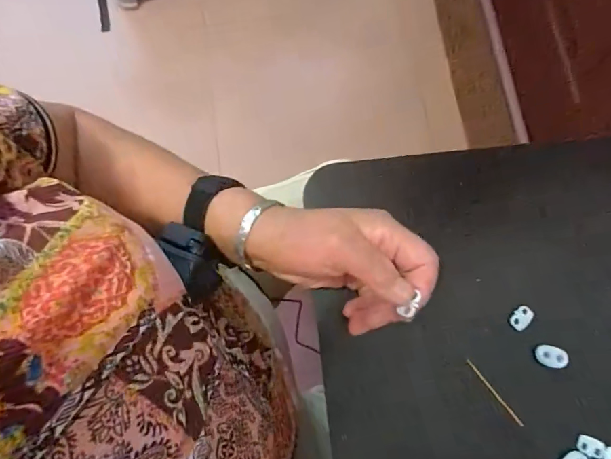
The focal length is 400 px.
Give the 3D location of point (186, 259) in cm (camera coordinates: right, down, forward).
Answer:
(-8.1, 2.0, 27.5)

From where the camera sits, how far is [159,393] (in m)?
0.208

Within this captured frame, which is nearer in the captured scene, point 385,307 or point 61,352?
point 61,352

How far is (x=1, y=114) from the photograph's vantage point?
0.790ft

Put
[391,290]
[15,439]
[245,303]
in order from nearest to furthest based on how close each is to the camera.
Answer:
1. [15,439]
2. [391,290]
3. [245,303]

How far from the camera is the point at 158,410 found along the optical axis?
7.99 inches

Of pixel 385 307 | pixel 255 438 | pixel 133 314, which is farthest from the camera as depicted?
pixel 255 438

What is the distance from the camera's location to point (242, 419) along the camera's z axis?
0.943 feet

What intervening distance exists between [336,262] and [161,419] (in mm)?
123

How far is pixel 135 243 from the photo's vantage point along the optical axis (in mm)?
234

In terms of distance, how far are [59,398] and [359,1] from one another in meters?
1.434

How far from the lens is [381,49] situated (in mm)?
1307

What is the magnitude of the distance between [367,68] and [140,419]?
4.532ft

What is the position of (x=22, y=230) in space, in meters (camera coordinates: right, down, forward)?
(-0.136, 0.001, 0.197)

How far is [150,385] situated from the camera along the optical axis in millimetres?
206

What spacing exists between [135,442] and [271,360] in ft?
0.642

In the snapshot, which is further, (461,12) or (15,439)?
(461,12)

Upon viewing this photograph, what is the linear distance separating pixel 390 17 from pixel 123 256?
131.5 cm

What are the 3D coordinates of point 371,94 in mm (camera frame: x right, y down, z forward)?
(238, -478, 1408)

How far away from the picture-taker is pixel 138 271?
0.221 metres

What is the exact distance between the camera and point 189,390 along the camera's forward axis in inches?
8.85

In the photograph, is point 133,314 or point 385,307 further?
point 385,307
